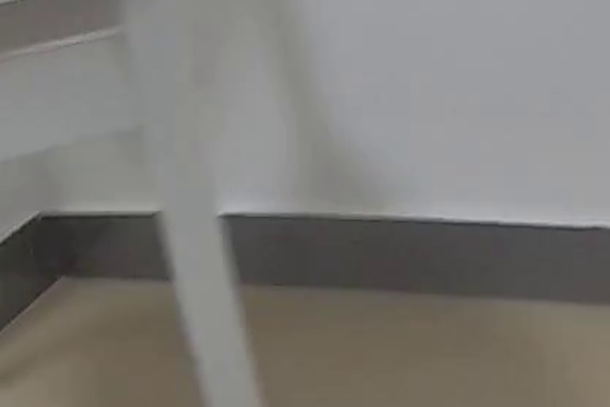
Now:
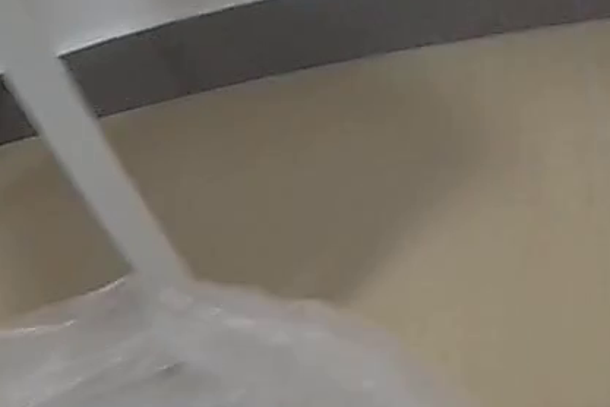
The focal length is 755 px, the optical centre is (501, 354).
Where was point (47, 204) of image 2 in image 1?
[139, 351]
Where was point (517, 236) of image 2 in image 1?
out of view
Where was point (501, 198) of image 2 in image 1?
out of view
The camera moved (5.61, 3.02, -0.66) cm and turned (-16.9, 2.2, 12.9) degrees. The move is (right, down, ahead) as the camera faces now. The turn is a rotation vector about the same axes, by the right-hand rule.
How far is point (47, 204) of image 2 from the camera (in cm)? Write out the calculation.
Match in image 1: (139, 351)
Lens distortion: too large to triangulate
Depth by eye ~ 73.9 cm
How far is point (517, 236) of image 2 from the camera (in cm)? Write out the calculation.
Match in image 1: out of view, so can't triangulate
Depth by eye ~ 59.0 cm
